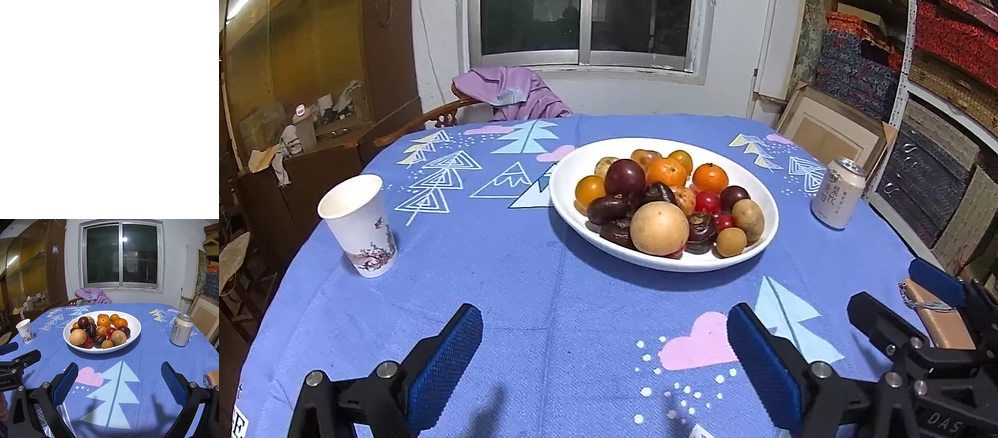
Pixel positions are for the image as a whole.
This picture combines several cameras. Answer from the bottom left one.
Of the pair the spot at pixel (143,382) and the wooden chair located at (72,301), the one farther out is the wooden chair located at (72,301).
A string stretched from the spot at pixel (89,340) to the wooden chair located at (72,301) would measure 41.9 inches.
The spot at pixel (191,365) sits 7.7 inches from the camera.
The camera is separated from the spot at pixel (89,340) by 10.8 inches.
The camera depth at the spot at pixel (63,364) is 9.6 inches.
The spot at pixel (157,350) appears at a camera distance of 10.6 inches.
